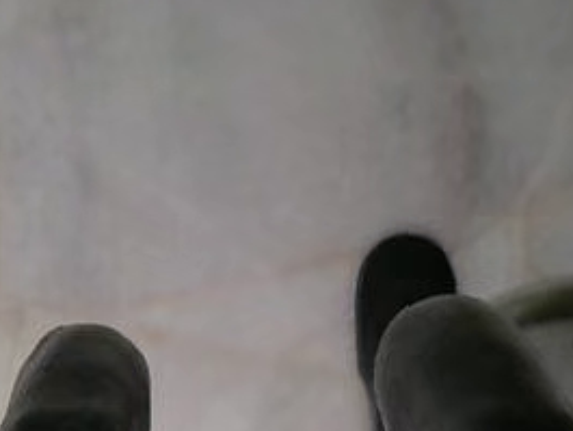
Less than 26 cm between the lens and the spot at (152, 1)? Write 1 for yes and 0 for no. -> 0
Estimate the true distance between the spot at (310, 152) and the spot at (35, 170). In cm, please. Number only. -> 19.4
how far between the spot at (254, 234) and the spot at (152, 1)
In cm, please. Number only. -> 17.6
